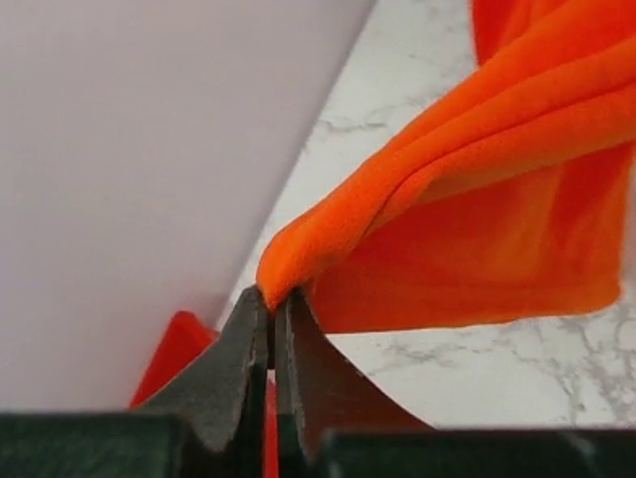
Measured from the camera, the point at x=33, y=188 sits behind the point at x=633, y=307 by 12 centimetres.
From the lens, the point at x=573, y=473 is about 3 centimetres away.
From the viewpoint of this photo, the point at x=301, y=91 is 71 centimetres away.
